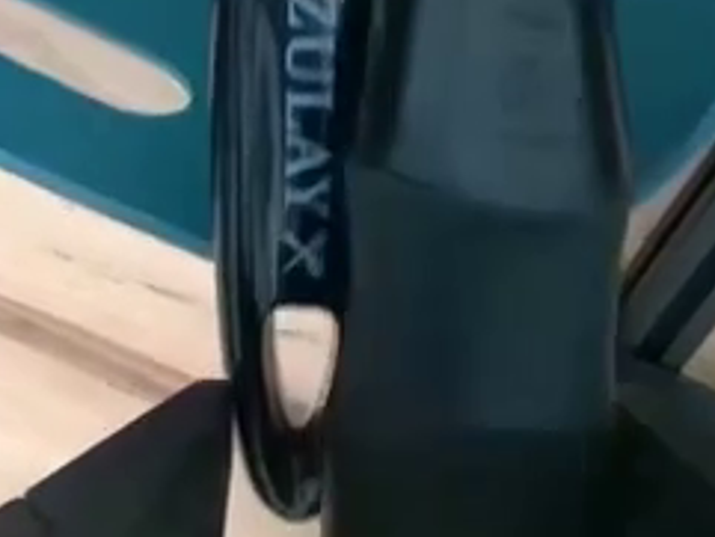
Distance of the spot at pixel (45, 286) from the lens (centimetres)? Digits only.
27.7

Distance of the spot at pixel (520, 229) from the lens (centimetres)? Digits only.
9.4

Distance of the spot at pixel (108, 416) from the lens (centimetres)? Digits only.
29.7

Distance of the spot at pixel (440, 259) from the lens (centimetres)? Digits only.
9.4

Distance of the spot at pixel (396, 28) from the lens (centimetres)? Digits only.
9.6

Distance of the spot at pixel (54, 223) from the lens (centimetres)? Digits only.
26.8

